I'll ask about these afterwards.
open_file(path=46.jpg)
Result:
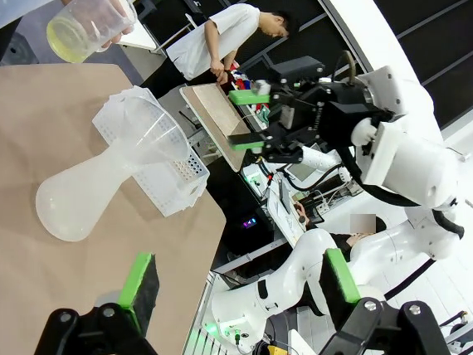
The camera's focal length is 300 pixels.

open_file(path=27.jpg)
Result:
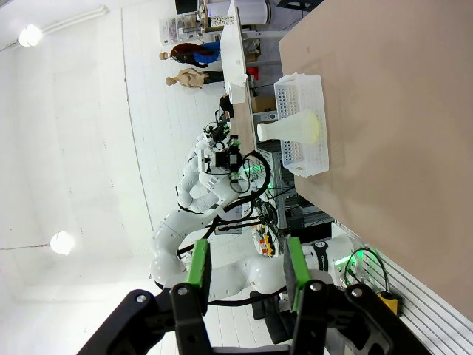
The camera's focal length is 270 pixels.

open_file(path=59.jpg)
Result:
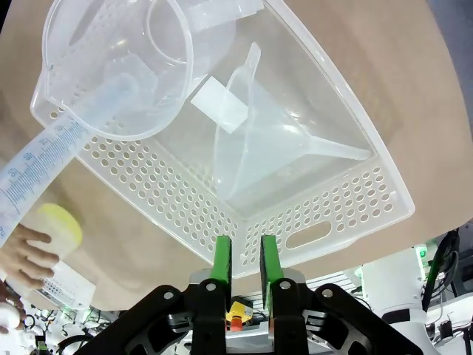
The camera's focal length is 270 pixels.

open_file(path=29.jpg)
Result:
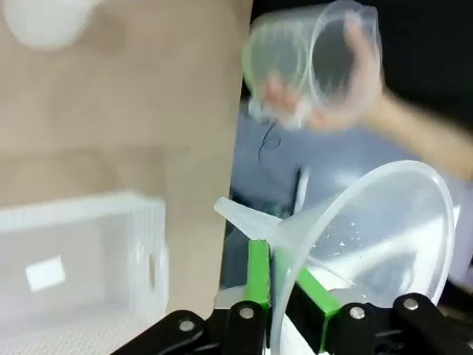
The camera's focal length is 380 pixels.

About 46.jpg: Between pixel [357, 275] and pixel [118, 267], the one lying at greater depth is pixel [357, 275].
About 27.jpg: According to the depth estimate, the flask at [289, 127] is 0.8 m from the camera.
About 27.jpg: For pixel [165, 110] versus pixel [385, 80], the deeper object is pixel [165, 110].
